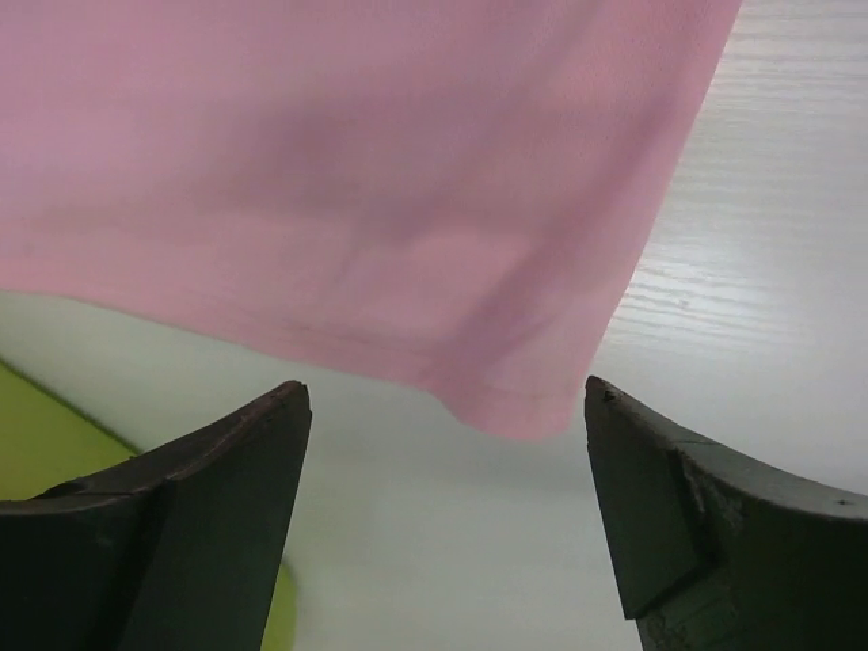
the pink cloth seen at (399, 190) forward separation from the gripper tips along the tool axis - 7.2 centimetres
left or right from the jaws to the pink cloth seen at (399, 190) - Left
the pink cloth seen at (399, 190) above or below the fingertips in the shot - Above
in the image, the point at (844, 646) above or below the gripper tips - Below
